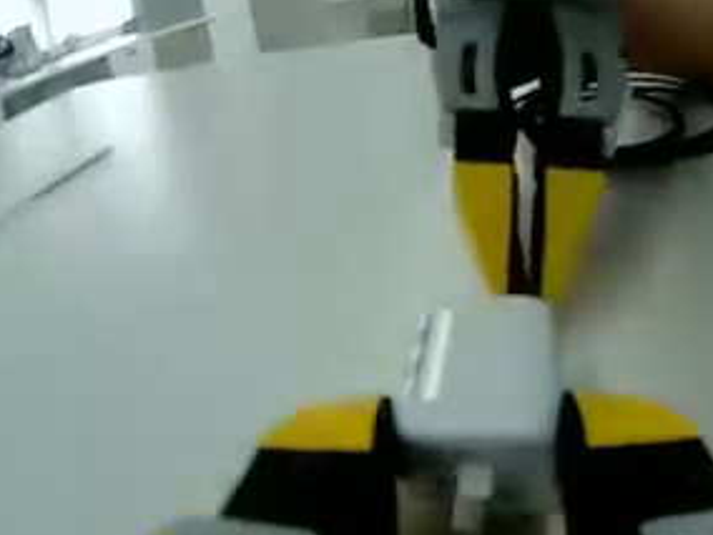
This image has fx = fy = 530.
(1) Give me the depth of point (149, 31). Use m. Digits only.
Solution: 4.227
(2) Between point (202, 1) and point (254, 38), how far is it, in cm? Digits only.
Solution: 94.0
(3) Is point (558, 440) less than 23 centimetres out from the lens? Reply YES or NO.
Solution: YES
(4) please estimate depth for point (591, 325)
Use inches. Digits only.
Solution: 6.6
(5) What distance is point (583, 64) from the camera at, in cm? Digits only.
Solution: 18.0
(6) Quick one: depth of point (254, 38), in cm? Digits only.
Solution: 478.0
